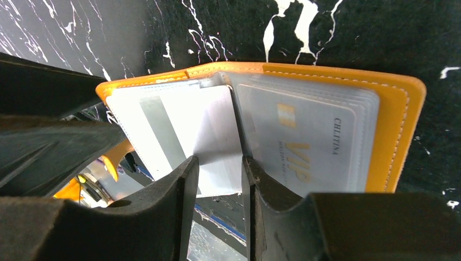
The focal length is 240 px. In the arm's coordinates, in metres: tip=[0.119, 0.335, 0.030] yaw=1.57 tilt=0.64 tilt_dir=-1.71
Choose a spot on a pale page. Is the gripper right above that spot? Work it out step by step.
Pale page: pixel (217, 130)
Where the gripper would land: (219, 160)
Error right in the image ≈ -0.001 m
Error up in the image ≈ 0.023 m
Image right, in the arm's axes = (cos(yaw), sin(yaw)) = (cos(1.57), sin(1.57)) = (0.001, 1.000)
Image up, in the arm's axes = (-sin(yaw), cos(yaw)) = (-1.000, 0.001)
Move = error right · image right + error up · image up = -0.001 · (0.001, 1.000) + 0.023 · (-1.000, 0.001) = (-0.023, -0.001) m
Target = tip + move = (0.119, 0.335) + (-0.023, -0.001) = (0.096, 0.334) m
Distance to move = √((-0.023)² + (-0.001)²) = 0.023 m
Lined up (within 0.02 m)? 0.023 ≥ 0.02, so no
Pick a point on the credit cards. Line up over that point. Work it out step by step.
Credit cards: pixel (304, 141)
Where the gripper would land: (219, 160)
Error right in the image ≈ 0.046 m
Error up in the image ≈ 0.040 m
Image right, in the arm's axes = (cos(yaw), sin(yaw)) = (cos(1.57), sin(1.57)) = (0.001, 1.000)
Image up, in the arm's axes = (-sin(yaw), cos(yaw)) = (-1.000, 0.001)
Move = error right · image right + error up · image up = 0.046 · (0.001, 1.000) + 0.040 · (-1.000, 0.001) = (-0.040, 0.046) m
Target = tip + move = (0.119, 0.335) + (-0.040, 0.046) = (0.079, 0.381) m
Distance to move = √((-0.040)² + 0.046²) = 0.061 m
Lined up already (within 0.02 m)? 0.061 ≥ 0.02, so no
